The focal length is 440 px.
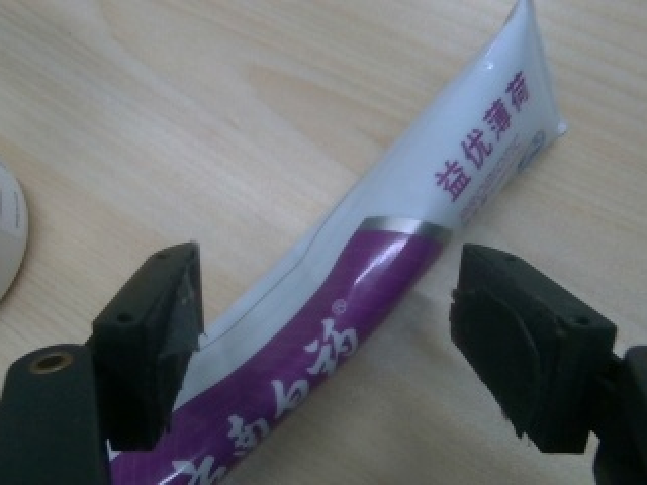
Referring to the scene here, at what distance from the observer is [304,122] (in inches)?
5.70

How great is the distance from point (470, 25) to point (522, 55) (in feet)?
0.164

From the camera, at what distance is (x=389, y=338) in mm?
125

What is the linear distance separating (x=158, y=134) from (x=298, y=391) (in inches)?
3.82

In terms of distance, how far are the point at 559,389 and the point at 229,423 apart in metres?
0.068

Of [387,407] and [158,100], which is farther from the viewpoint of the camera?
[158,100]

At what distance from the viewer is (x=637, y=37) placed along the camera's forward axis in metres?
0.149

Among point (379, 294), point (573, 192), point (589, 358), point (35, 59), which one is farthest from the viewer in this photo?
point (35, 59)

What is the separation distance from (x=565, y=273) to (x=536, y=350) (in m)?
0.067

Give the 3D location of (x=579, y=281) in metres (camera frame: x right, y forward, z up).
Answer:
(0.071, 0.128, -0.011)

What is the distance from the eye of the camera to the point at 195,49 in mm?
155

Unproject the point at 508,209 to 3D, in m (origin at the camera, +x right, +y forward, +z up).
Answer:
(0.054, 0.134, 0.010)

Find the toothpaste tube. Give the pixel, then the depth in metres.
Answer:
(387, 273), 0.108 metres

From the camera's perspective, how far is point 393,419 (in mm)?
119

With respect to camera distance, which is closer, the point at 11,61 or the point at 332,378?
the point at 332,378

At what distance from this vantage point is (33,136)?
148 mm

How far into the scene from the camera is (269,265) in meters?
0.132

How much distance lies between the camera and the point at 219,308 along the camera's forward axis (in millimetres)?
129
